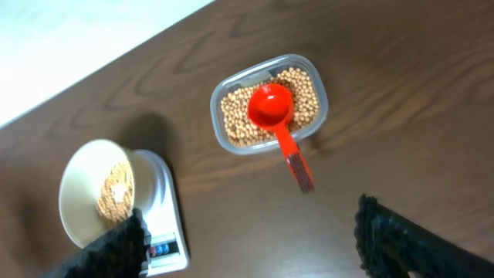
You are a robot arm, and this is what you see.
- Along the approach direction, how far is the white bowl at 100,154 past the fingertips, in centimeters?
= 31.2
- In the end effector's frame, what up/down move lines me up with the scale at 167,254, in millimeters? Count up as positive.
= -289
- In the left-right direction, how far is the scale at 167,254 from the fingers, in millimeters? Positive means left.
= +134
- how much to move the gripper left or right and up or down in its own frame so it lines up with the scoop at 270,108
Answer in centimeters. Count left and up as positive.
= (-3.5, -3.8)
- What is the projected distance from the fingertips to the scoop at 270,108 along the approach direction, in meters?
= 0.268
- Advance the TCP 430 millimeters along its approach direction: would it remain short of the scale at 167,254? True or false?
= False
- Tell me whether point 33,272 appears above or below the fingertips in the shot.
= Below
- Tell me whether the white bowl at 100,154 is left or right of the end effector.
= left
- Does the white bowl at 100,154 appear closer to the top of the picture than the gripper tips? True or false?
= True
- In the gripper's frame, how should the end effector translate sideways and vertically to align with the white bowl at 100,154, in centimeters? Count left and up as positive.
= (+25.5, -13.8)
